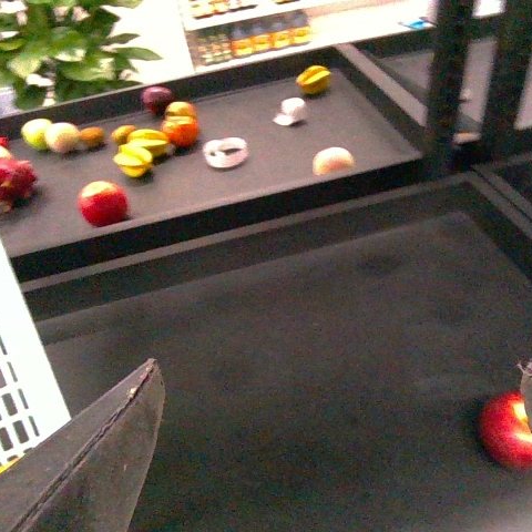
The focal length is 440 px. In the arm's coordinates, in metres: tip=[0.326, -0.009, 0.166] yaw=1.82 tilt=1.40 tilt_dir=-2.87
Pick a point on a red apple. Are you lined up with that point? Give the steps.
Red apple: at (508, 437)
Going straight down, the gripper lands: below the image
Gap right in the image ≈ 0.162 m
Gap up in the image ≈ 0.175 m
Image right, in the arm's axes = (cos(yaw), sin(yaw)) = (cos(1.82), sin(1.82)) = (-0.247, 0.969)
Image up, in the arm's axes = (-sin(yaw), cos(yaw)) = (-0.969, -0.247)
Move = gap right × image right + gap up × image up = 0.162 × (-0.247, 0.969) + 0.175 × (-0.969, -0.247) = (-0.210, 0.114) m
New position = tip + move = (0.326, -0.009) + (-0.210, 0.114) = (0.116, 0.105) m
Distance to move = √((-0.210)² + 0.114²) = 0.239 m
Lined up (within 0.02 m)? 0.239 ≥ 0.02, so no
